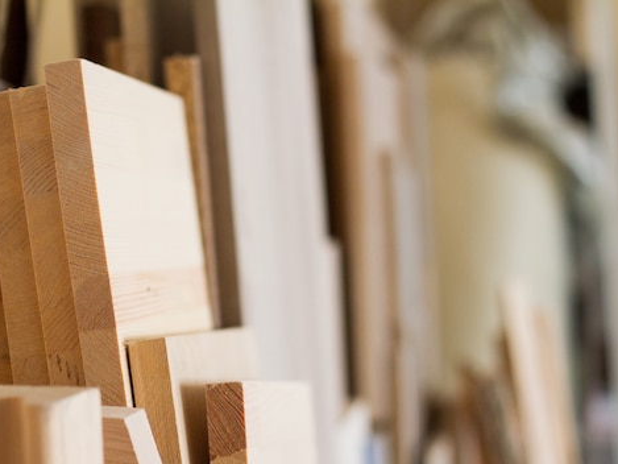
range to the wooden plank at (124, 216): 97 cm
